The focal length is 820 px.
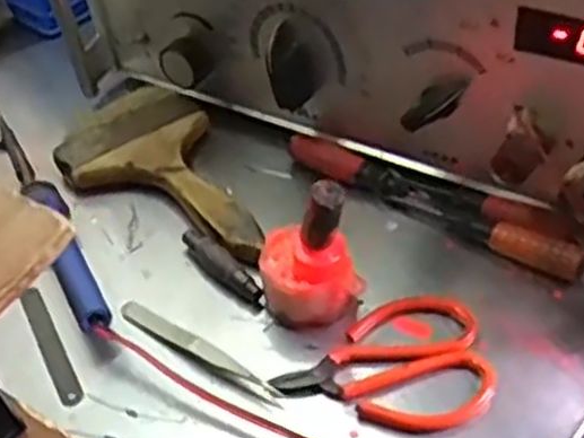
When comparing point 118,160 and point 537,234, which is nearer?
point 537,234

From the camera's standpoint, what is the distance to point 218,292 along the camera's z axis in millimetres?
463

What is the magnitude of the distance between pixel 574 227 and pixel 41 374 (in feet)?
0.96

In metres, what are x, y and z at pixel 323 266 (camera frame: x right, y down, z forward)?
(0.016, 0.024, 0.413)

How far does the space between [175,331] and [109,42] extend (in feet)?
0.89

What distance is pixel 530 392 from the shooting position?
0.40m

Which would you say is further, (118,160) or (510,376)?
(118,160)

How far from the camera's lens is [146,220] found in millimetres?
515

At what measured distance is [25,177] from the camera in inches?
21.30

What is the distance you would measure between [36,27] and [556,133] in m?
0.45

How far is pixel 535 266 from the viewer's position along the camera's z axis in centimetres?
44.1

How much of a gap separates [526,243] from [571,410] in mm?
97

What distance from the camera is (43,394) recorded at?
420mm

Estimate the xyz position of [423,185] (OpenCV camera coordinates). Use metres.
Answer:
(0.081, -0.020, 0.503)

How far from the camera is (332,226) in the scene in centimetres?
39.2

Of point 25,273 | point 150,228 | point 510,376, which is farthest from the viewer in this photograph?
point 150,228

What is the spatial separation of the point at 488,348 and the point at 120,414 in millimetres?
189

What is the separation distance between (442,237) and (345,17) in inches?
5.46

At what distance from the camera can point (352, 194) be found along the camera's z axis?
1.678 ft

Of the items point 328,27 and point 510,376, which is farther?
point 328,27

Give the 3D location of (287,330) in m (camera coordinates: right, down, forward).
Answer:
(-0.002, 0.060, 0.437)

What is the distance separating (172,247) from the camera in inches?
19.43

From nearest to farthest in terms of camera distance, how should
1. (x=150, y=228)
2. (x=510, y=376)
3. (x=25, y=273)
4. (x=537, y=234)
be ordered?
1. (x=25, y=273)
2. (x=510, y=376)
3. (x=537, y=234)
4. (x=150, y=228)
